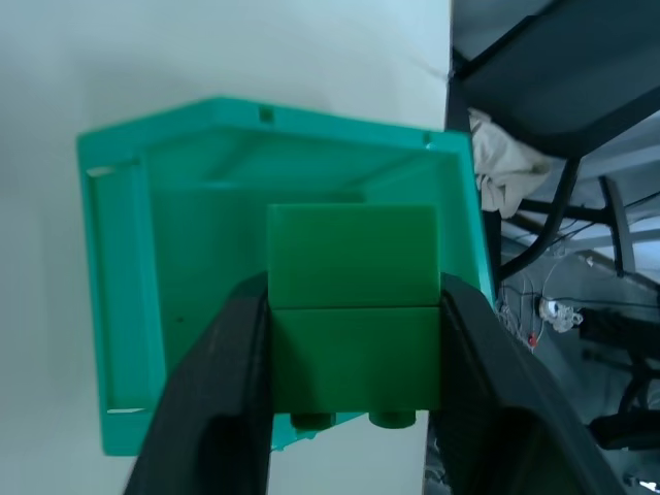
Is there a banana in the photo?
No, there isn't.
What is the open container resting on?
The teal bin is resting on a white tabletop.
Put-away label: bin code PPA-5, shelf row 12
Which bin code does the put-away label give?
The bin code on the label is PPA-5.
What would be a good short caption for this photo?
A gripper holds a green block over an open teal bin.
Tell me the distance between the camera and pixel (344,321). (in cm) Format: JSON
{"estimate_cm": 7.7}
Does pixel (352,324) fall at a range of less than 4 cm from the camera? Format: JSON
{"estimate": false}
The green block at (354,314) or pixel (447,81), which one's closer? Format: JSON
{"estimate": "green block at (354,314)"}
